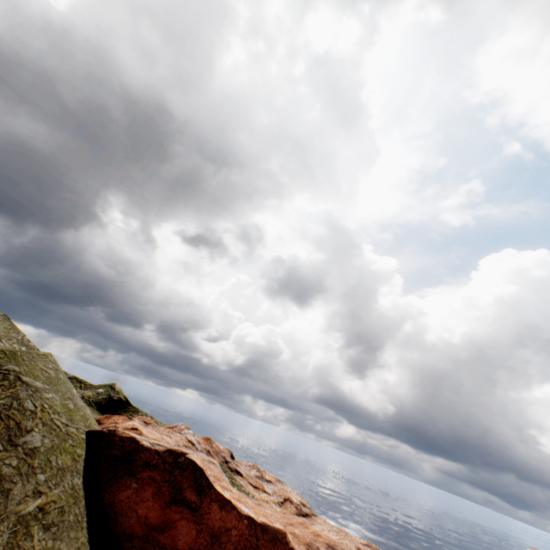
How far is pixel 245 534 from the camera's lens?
23.9 metres

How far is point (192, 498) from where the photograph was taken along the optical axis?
2395 centimetres

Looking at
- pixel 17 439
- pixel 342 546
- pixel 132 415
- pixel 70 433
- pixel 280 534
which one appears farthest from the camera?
pixel 132 415

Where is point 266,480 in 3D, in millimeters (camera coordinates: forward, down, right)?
(44406, 33235, -1318)

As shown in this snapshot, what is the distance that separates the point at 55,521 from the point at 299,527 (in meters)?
26.7

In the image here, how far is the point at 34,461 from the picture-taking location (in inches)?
764

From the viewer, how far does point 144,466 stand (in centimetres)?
2472

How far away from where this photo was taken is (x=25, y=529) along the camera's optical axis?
16.5 metres

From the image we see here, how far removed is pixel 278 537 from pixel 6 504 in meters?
22.0

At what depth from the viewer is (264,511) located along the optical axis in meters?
34.2

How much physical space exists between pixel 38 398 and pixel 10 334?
127 feet

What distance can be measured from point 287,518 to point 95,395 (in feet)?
106

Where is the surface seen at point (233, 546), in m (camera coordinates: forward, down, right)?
(23.23, 22.91, -3.52)

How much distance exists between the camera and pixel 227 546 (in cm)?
2300

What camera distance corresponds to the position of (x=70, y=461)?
21781 mm

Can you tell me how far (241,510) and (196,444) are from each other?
45.6ft

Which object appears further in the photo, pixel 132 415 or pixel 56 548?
pixel 132 415

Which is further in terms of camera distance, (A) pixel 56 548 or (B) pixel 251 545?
(B) pixel 251 545

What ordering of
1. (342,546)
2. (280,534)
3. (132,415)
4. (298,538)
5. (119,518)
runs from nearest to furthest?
(119,518), (280,534), (298,538), (342,546), (132,415)

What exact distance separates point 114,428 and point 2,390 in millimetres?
10135

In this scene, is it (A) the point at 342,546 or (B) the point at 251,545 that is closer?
(B) the point at 251,545

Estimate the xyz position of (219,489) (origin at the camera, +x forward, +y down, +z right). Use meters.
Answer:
(25.22, 19.66, -5.08)

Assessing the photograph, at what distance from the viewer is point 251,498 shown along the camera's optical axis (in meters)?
36.7
